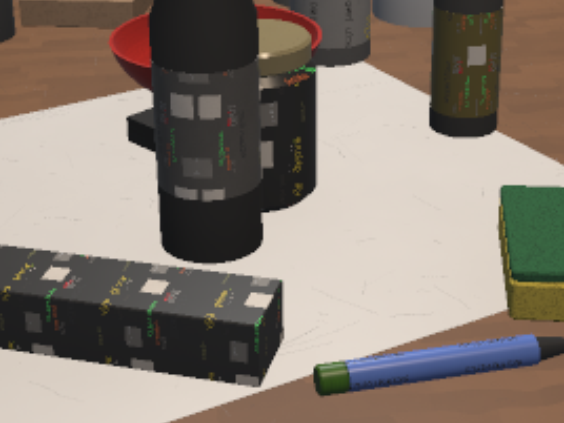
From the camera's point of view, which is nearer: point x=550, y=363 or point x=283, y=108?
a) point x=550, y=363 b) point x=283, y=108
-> a
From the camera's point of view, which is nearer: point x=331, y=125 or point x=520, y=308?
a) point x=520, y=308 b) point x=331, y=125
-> a
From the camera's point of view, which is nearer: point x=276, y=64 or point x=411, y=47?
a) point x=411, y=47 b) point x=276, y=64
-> b
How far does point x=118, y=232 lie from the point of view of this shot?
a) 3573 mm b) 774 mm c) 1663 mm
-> b
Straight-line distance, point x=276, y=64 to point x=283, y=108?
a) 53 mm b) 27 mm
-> b
